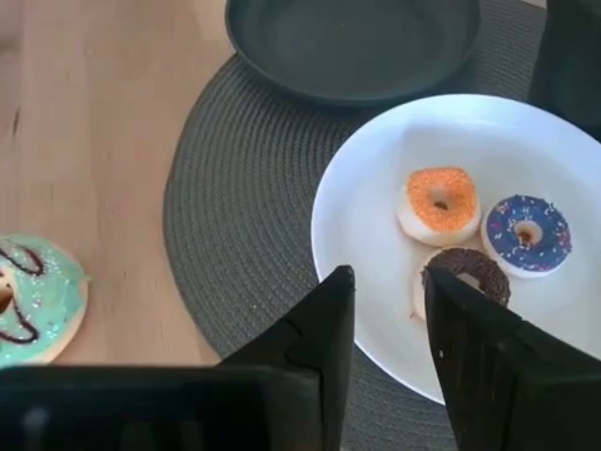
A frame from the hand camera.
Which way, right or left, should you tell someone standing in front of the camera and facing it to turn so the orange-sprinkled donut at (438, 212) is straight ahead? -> left
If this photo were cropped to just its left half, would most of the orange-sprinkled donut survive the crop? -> no
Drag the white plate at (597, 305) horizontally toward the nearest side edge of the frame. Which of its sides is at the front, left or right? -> right
